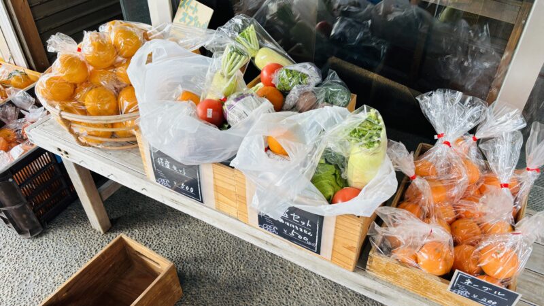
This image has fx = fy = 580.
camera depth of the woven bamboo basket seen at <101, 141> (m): 1.503
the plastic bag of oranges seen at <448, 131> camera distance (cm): 123.8
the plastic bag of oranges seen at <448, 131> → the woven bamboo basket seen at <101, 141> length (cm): 85.5
